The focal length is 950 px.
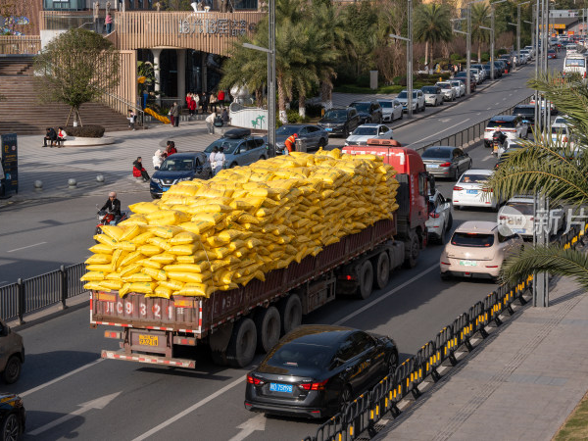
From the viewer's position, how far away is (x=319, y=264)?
21133 mm

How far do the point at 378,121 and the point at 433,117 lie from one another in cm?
825

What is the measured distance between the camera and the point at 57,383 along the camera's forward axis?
1780cm

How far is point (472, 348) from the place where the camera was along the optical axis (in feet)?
65.0

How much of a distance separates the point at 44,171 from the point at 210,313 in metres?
28.8

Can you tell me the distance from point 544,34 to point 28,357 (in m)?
15.1

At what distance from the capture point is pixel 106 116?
57.4m

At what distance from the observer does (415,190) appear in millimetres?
27127

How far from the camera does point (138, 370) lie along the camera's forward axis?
18537 millimetres

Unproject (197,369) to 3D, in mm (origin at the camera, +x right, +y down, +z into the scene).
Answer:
(-1884, 2919, 18565)

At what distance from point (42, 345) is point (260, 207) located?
5.64 m

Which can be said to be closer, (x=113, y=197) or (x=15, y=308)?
(x=15, y=308)

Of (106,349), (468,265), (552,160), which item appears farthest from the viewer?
(468,265)

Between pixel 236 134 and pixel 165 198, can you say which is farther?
pixel 236 134

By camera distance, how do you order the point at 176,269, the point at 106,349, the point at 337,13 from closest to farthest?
the point at 176,269, the point at 106,349, the point at 337,13

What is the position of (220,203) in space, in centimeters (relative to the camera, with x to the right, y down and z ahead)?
(-142, -33, 1819)

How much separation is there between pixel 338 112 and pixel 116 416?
42.4 metres

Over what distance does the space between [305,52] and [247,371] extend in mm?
42043

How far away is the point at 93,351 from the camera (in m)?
19.9

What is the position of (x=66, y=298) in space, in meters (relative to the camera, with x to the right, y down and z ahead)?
(-5.49, 1.88, 23.00)

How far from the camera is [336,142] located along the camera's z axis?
55.0 metres

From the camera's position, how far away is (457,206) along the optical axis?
118 ft

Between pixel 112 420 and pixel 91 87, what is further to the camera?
pixel 91 87
